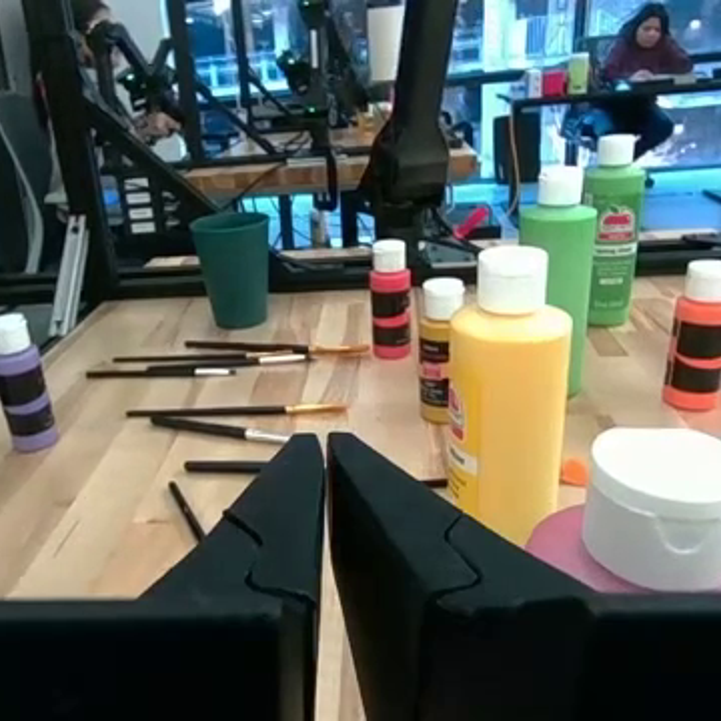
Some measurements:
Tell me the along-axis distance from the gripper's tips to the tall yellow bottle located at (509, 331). About 15.1 centimeters
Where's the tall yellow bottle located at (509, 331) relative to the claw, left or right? Right
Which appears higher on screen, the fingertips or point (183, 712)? The fingertips
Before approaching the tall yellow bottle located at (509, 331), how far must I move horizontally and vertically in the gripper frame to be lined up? 8.3 centimeters right, 2.5 centimeters down
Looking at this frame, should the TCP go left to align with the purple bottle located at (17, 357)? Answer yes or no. Yes
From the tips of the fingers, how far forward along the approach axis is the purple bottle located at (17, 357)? About 33.2 centimeters
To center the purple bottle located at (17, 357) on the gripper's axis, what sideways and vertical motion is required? 19.2 centimeters left, 10.4 centimeters down
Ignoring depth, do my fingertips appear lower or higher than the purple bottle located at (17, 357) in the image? Lower
